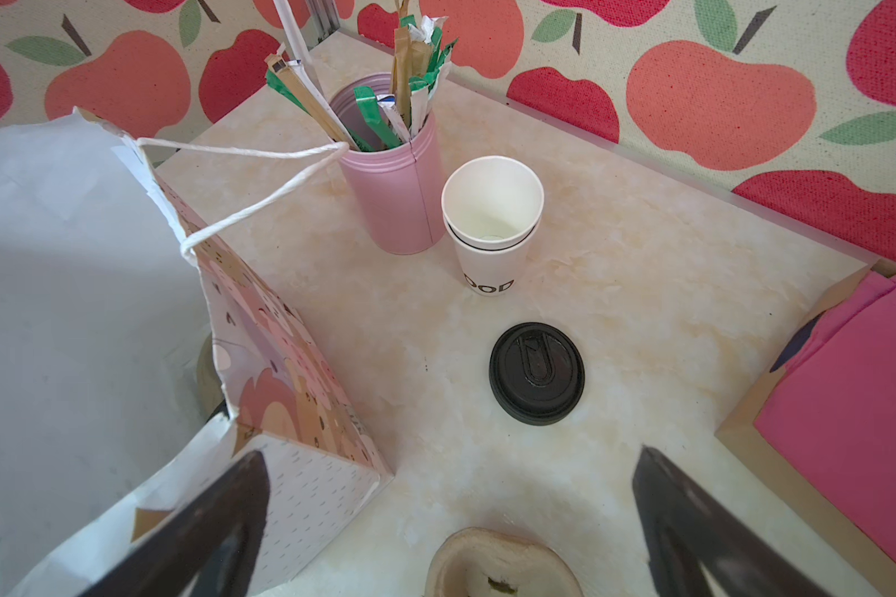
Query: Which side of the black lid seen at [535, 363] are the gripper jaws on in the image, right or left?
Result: Left
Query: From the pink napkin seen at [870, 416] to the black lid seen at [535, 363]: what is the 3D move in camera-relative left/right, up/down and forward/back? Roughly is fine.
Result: 10 inches to the left, 1 inch up, 2 inches forward
